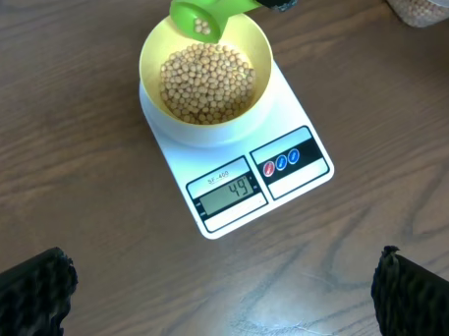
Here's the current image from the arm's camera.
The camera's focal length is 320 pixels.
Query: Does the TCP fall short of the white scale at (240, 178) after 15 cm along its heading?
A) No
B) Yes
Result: B
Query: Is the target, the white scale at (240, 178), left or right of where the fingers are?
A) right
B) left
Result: A
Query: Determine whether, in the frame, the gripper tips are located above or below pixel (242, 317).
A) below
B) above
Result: B
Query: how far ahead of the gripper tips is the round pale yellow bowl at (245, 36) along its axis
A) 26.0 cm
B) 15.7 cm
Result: A
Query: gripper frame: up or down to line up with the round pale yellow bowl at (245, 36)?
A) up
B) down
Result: A
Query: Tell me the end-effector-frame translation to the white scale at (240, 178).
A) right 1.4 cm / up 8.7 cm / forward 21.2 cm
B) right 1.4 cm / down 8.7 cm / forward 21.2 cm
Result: B
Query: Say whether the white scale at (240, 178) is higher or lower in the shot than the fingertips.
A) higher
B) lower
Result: A
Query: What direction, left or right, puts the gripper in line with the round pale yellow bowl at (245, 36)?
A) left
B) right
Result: B
